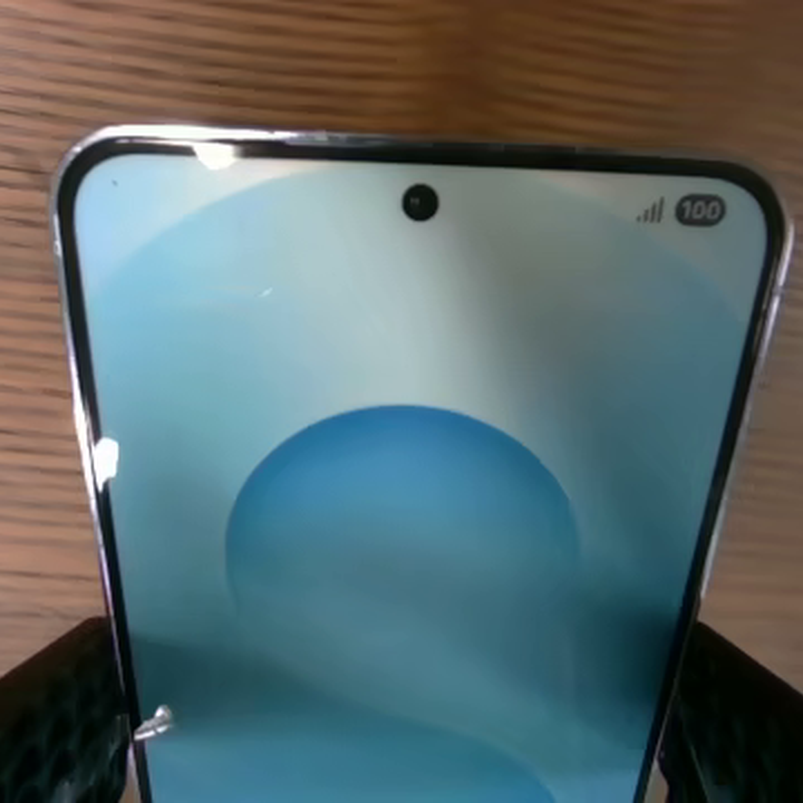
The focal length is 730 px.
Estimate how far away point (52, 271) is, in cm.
9.2
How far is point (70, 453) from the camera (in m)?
0.10
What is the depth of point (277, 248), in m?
0.07
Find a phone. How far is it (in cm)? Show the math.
Position in the image: (420, 337)
Edges: (85, 463), (730, 463)
Apparent size = 730 - 85 = 645 px
Real size ~ 6.8 cm
Depth = focal length * real size / apparent size = 730 * 6.8 / 645 = 7.7 cm
